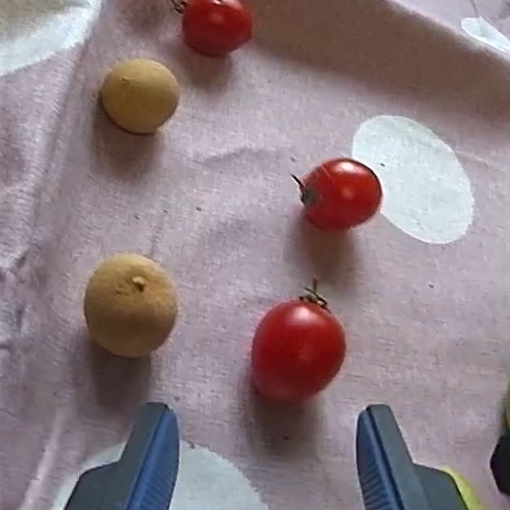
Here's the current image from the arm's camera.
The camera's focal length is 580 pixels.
Query: Which is closer to the camera if you compare the small yellow fruit near (x=131, y=308) and the small red fruit near (x=215, y=19)?
1. the small red fruit 2. the small yellow fruit
Result: 2
Query: Please estimate how far the small red fruit near (x=215, y=19) lies from the small yellow fruit near (x=131, y=308).
1. 3.5 cm 2. 6.8 cm 3. 13.5 cm
Result: 3
Query: the small yellow fruit near (x=131, y=308), width
1. 4.2 cm 2. 0.8 cm 3. 2.5 cm 4. 1.4 cm
Result: 3
